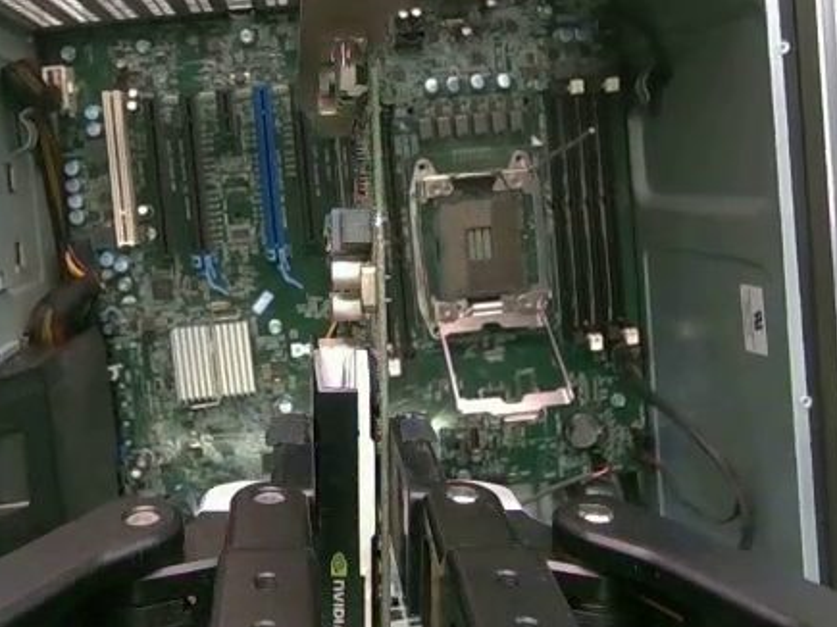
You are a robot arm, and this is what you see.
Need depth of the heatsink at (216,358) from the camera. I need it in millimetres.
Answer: About 426 millimetres.
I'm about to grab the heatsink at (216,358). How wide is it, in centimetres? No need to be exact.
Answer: About 4 centimetres.
